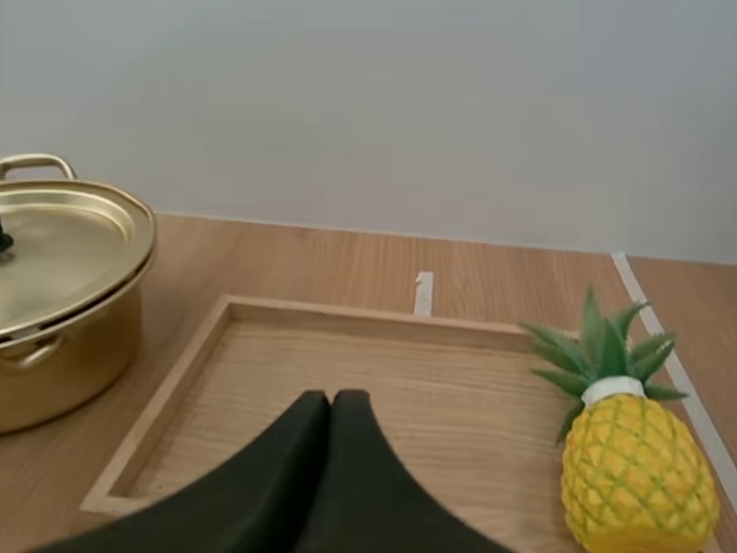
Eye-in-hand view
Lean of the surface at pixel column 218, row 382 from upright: 89 degrees
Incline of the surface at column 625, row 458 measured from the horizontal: 21 degrees
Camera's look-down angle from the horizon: 32 degrees
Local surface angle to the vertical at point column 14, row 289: 81 degrees
